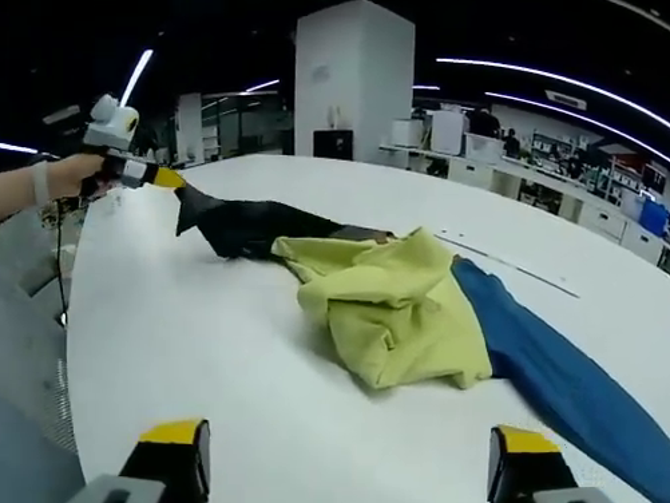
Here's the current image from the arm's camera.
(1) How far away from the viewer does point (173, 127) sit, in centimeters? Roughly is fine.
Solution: 481 centimeters from the camera.
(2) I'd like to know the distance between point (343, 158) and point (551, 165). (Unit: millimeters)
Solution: Straight line: 4377 millimeters.
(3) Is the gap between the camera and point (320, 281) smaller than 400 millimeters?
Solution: Yes
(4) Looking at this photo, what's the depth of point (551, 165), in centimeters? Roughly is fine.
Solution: Somewhere near 410 centimeters.
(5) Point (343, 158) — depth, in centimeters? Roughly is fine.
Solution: The camera is 265 centimeters from point (343, 158).
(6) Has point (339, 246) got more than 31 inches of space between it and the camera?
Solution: No
